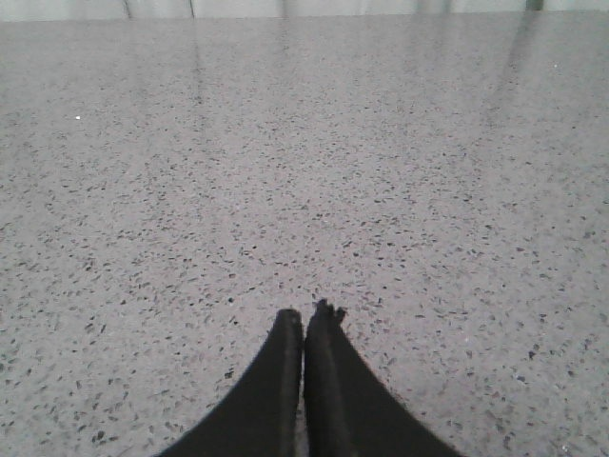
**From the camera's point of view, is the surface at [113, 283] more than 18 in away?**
No

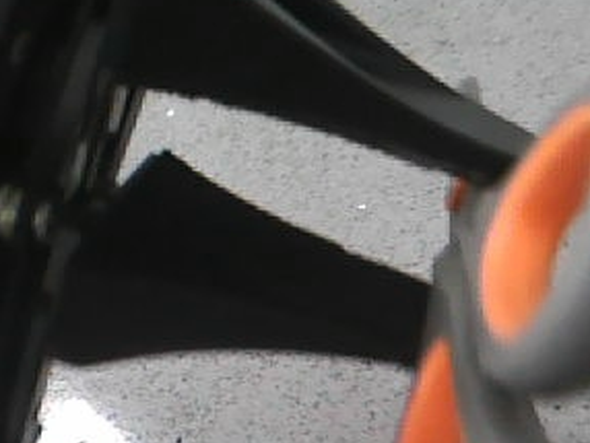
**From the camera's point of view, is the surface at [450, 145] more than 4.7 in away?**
Yes

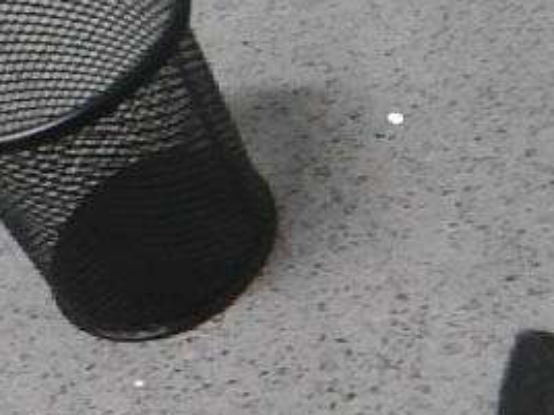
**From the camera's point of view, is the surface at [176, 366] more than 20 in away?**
No

